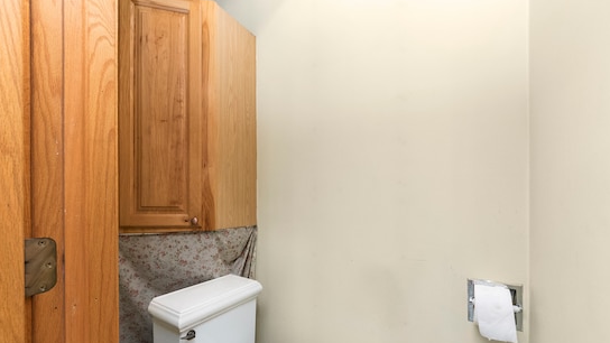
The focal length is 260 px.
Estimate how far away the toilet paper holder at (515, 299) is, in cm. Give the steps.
Endpoints: (467, 306), (523, 306)
Actual size ≈ 17.6 cm
Size in pixels = 523 - 467 = 56 px
Depth = focal length · actual size / size in pixels = 260 · 17.6 / 56 = 81.7 cm
